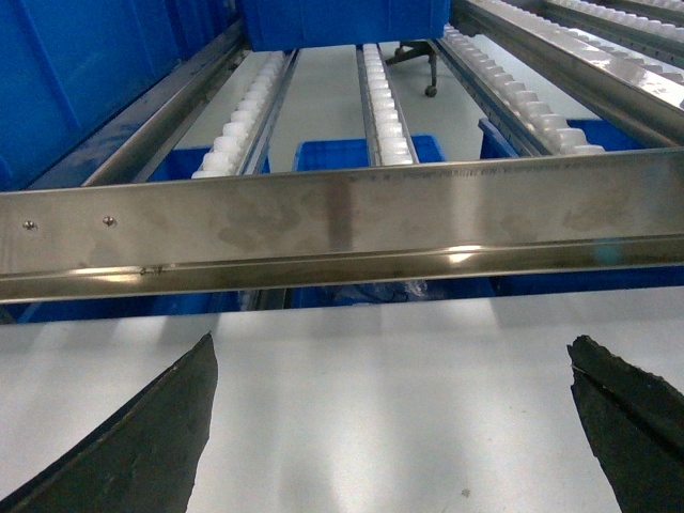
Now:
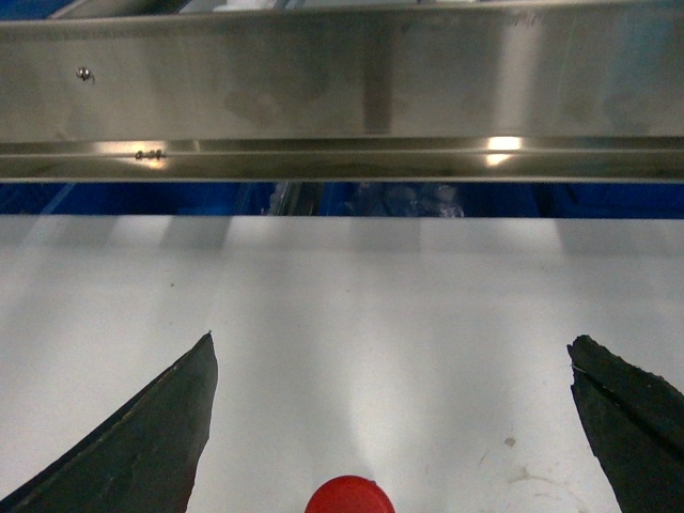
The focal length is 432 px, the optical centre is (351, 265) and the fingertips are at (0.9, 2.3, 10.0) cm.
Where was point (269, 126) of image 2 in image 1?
[254, 250]
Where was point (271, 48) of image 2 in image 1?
[255, 198]
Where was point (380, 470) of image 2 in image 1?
out of view
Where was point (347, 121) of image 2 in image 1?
[315, 243]
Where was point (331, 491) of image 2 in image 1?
out of view
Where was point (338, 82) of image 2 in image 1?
[306, 218]
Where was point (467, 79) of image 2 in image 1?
[410, 211]
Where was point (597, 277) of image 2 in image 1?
[526, 345]
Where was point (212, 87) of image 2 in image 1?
[209, 225]
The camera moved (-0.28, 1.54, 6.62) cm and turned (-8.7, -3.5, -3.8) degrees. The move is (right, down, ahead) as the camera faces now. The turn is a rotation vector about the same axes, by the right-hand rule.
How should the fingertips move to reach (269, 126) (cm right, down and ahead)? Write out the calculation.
Match in image 1: (254, 250)
Lens distortion: small
Without the rotation = (254, 250) rotated by (8.7, 3.5, 3.8) degrees = (283, 178)
Disparity in y = 178 - 126 = 52 px
Pixels from centre = 178 - 265 = -87 px
Depth = (focal length × move down - pixels from centre × move ahead) / disparity = (432 × 1.54 - (-87) × 6.62) / 52 = (665.28 - (-575.94)) / 52 = 1241.22 / 52 = 23.9 cm
Right of the camera = (x - centre x) × depth / focal length = (269 - 351) × 23.9 / 432 = -4.5 cm
Down from the camera = (y - centre y) × depth / focal length = (126 - 265) × 23.9 / 432 = -7.7 cm
From the fingertips = (right, down, depth) - fingertips = (-4.5, -7.7, 23.9) - (0.9, 2.3, 10.0) = (-5.4, -10.0, 13.9) cm
Is that point where the fingertips would close? no
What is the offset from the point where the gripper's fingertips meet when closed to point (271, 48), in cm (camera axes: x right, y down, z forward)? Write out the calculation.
Match in image 1: (255, 198)
Lens distortion: small
Without the rotation = (255, 198) rotated by (8.7, 3.5, 3.8) degrees = (286, 124)
Disparity in y = 124 - 48 = 76 px
Pixels from centre = 124 - 265 = -141 px
Depth = (focal length × move down - pixels from centre × move ahead) / disparity = (432 × 1.54 - (-141) × 6.62) / 76 = (665.28 - (-933.42)) / 76 = 1598.7 / 76 = 21.0 cm
Right of the camera = (x - centre x) × depth / focal length = (271 - 351) × 21.0 / 432 = -3.9 cm
Down from the camera = (y - centre y) × depth / focal length = (48 - 265) × 21.0 / 432 = -10.5 cm
From the fingertips = (right, down, depth) - fingertips = (-3.9, -10.5, 21.0) - (0.9, 2.3, 10.0) = (-4.8, -12.8, 11.0) cm
Is that point where the fingertips would close? no
